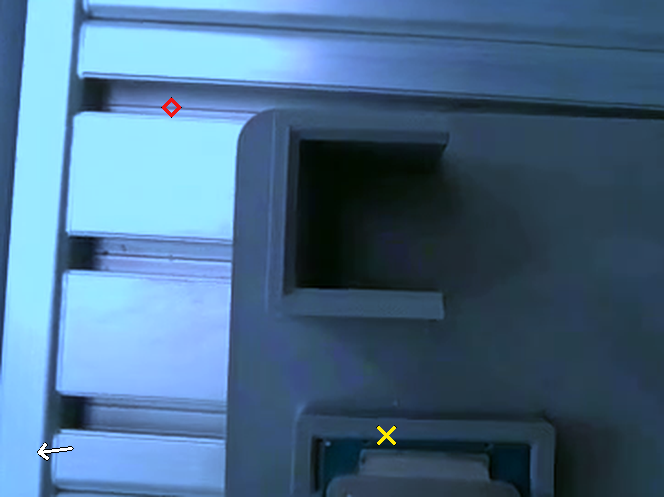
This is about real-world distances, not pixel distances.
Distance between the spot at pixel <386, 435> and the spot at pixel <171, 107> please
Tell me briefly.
Somewhere around 0.098 m.
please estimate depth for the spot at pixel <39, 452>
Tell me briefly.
Roughly 0.185 m.
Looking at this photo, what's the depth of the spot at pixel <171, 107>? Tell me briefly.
I'd say 0.189 m.
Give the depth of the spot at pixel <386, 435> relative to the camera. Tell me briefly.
Roughly 0.161 m from the viewpoint.
